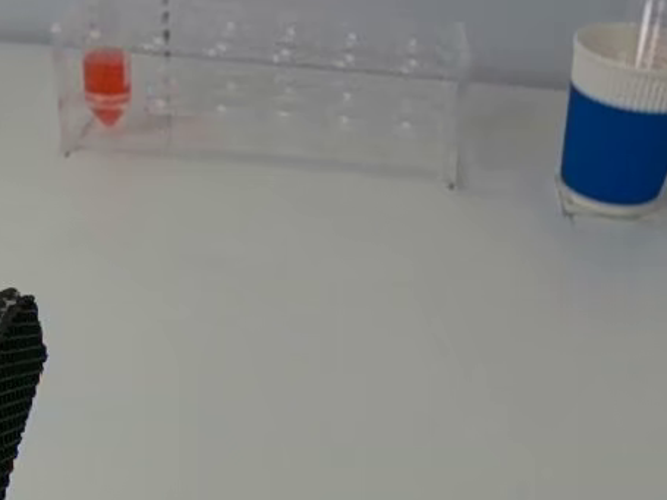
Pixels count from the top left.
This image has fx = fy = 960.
The estimated depth of the spot at pixel column 320, row 119 from the camera is 60 cm.
The photo places the spot at pixel column 164, row 247 at a depth of 49 cm.
The spot at pixel column 104, row 3 appears at a camera distance of 72 cm.
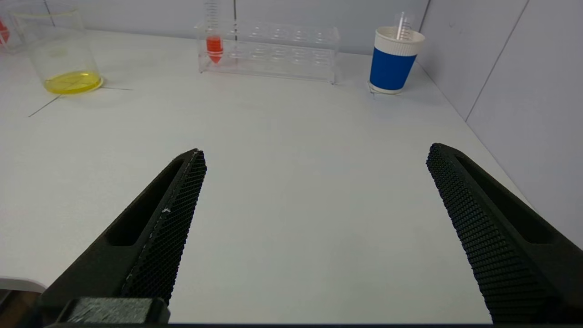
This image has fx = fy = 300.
The estimated depth of the spot at pixel column 114, row 133 from the camera is 36 cm.
The photo places the spot at pixel column 264, row 117 at a depth of 41 cm.
The spot at pixel column 495, row 42 appears at a camera distance of 40 cm.
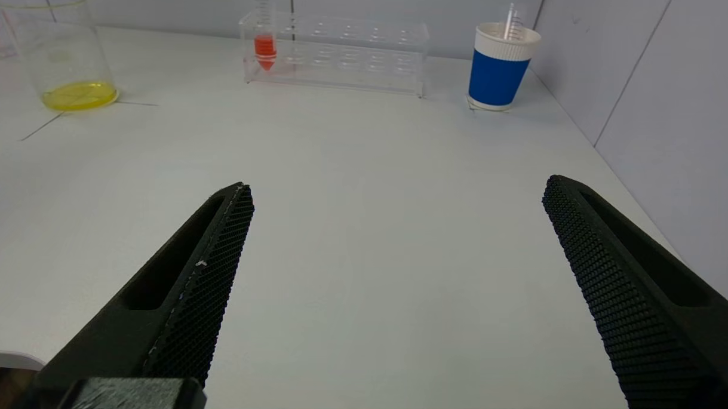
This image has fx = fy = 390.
The estimated depth of the spot at pixel column 240, row 116 from the camera is 44 cm.
The photo places the spot at pixel column 116, row 208 at a depth of 31 cm.
The spot at pixel column 528, row 211 appears at a camera distance of 35 cm.
